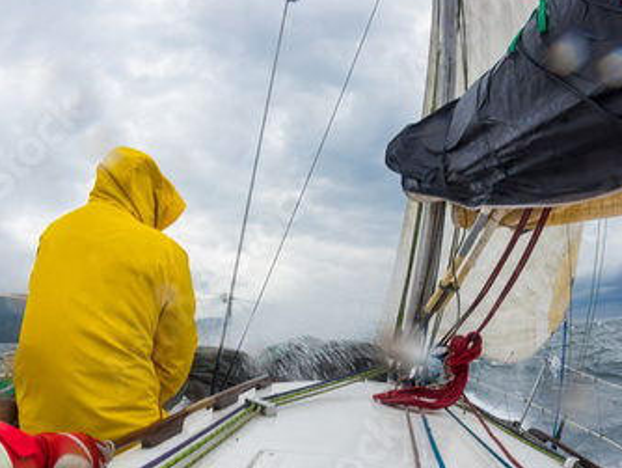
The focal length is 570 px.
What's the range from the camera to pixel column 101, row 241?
1.653 m.
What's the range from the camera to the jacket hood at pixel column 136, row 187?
1.920 m.
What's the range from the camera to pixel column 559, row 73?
1.628 m.
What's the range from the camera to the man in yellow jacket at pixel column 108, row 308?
1.589 m.
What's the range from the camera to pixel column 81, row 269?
1.608 m.
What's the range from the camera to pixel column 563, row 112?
1.609 m.
